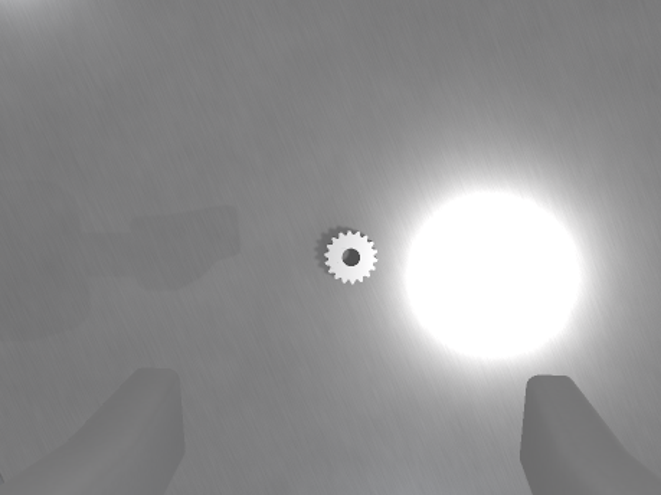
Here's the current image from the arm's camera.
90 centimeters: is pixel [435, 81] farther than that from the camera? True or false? False.
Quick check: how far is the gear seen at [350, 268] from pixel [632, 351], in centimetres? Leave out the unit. 16.6
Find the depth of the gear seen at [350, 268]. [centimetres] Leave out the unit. 34.3
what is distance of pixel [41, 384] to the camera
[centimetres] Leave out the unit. 36.7
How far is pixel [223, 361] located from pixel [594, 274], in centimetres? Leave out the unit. 20.9
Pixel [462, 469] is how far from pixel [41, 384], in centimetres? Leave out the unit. 23.6
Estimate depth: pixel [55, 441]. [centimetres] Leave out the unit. 36.8
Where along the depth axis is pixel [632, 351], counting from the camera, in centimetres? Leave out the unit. 36.1
